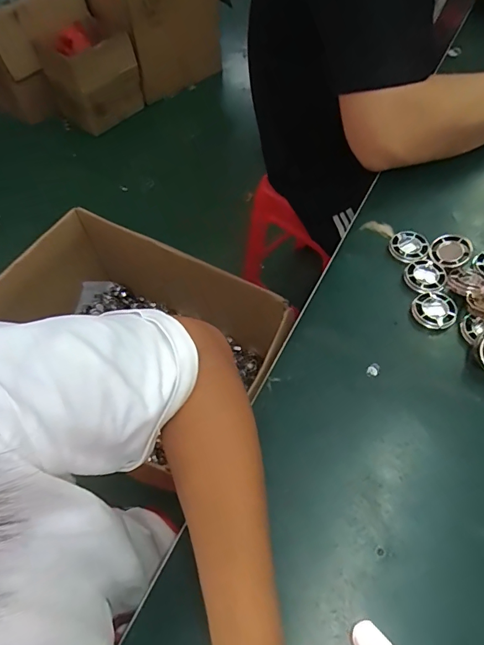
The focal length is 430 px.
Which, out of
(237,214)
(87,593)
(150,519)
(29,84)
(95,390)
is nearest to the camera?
(95,390)

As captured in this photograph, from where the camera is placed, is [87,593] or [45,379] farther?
[87,593]

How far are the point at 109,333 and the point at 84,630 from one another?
17.3cm

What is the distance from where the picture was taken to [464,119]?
0.48 metres

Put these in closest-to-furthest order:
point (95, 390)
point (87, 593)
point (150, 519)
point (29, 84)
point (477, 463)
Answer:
point (95, 390), point (87, 593), point (477, 463), point (150, 519), point (29, 84)

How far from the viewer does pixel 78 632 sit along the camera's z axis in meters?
0.24

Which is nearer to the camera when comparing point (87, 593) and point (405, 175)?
point (87, 593)

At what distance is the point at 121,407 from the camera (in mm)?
244

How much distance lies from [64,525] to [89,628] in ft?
0.24

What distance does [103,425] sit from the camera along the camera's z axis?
0.23 meters

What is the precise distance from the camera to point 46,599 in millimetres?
224

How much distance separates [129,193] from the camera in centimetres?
170.0

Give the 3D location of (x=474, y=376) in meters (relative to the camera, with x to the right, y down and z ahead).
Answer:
(0.203, 0.047, 0.373)

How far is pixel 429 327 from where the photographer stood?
398 mm

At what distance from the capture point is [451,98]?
1.514 ft

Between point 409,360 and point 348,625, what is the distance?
20.9 centimetres

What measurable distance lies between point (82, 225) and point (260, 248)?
48.8cm

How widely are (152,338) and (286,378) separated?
0.452 ft

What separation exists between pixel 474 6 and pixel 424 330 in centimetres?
75.7

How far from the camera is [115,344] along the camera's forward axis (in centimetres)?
25.3

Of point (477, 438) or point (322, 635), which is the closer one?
point (322, 635)

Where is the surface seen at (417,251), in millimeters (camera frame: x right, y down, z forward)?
(179, -73, 442)

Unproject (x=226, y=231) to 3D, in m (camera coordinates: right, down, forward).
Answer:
(-0.055, -0.325, 1.565)
